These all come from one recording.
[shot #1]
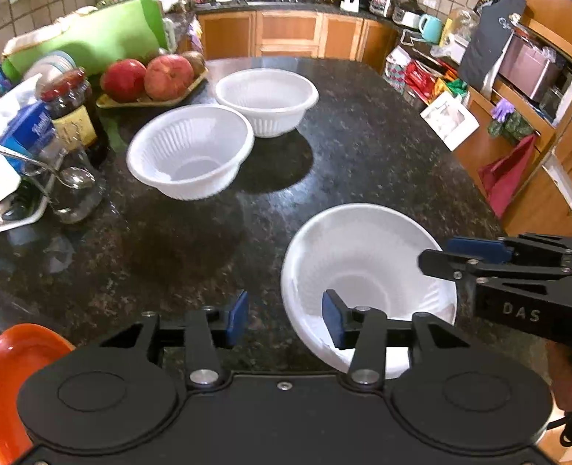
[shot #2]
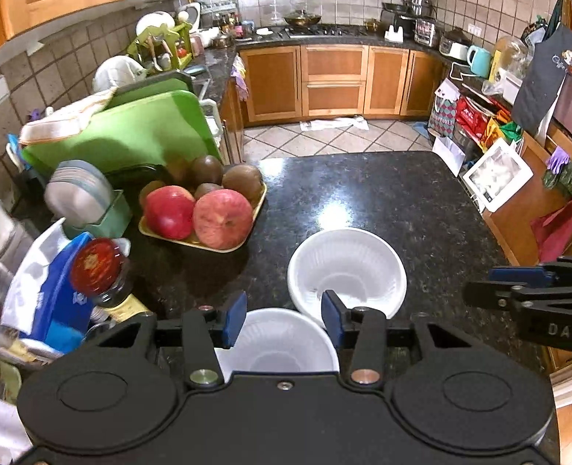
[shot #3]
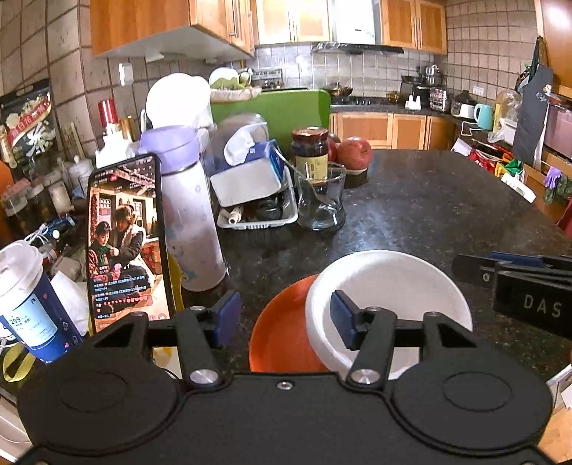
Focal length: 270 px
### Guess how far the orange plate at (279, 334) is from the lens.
about 24.6 cm

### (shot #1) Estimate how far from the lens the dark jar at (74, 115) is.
about 22.7 cm

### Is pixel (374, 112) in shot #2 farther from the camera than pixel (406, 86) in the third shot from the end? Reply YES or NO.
YES

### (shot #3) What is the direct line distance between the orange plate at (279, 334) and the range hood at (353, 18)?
about 297.1 cm

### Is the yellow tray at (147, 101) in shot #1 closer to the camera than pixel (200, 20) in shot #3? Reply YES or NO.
YES

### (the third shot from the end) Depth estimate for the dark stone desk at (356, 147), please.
about 34.1 cm

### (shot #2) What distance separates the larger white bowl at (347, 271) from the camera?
about 33.5 cm

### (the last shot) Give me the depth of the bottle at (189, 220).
about 27.3 cm

